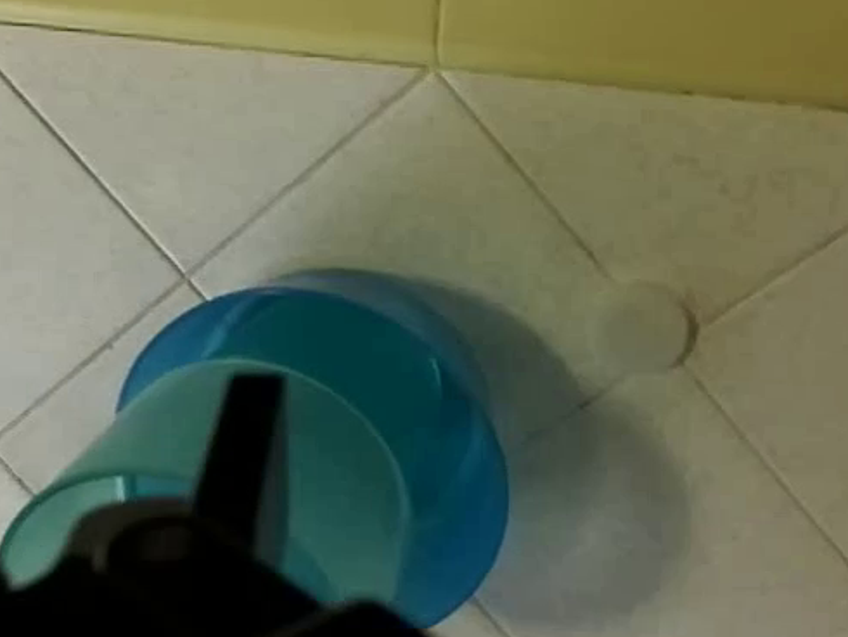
The breadth of the small white disc is about 2.9 centimetres.
